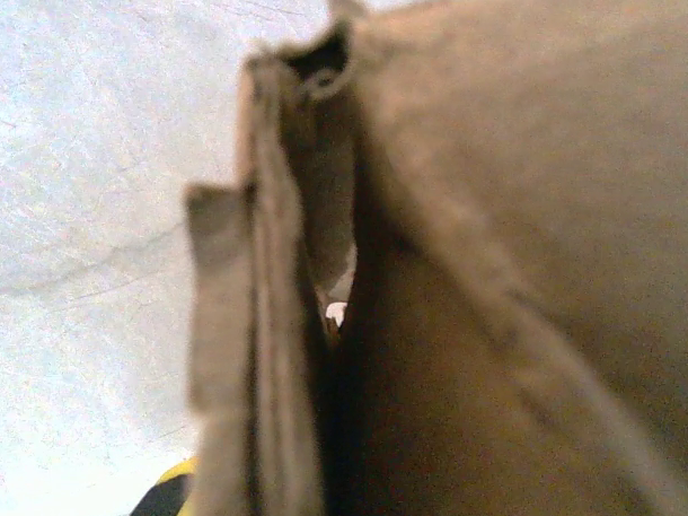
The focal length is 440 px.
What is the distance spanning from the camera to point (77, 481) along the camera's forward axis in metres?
0.218

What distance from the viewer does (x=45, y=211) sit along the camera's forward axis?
20.0cm

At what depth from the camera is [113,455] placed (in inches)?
9.01

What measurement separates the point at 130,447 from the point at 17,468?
4.9 centimetres

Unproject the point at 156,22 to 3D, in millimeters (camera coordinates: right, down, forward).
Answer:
(-96, -120, 224)

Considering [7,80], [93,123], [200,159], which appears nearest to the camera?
[7,80]

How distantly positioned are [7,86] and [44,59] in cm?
2.0

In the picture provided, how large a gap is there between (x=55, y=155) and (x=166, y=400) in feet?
0.452

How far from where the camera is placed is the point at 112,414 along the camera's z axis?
22.7cm

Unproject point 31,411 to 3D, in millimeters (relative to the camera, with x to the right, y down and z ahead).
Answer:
(-145, 71, 203)

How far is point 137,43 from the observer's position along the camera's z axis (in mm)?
219

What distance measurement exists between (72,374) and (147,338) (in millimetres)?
37

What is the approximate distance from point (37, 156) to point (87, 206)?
0.095 ft

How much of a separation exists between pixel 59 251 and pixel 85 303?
28 millimetres

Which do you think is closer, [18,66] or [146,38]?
[18,66]

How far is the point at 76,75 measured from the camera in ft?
0.666

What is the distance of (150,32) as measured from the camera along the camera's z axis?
0.730 feet

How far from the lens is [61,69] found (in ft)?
0.652

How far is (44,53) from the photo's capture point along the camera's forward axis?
19.4cm

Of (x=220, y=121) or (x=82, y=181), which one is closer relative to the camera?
(x=82, y=181)

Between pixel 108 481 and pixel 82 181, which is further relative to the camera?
pixel 108 481

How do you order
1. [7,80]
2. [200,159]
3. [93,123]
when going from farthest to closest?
[200,159], [93,123], [7,80]

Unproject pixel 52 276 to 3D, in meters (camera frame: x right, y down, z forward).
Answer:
(-0.136, 0.008, 0.204)
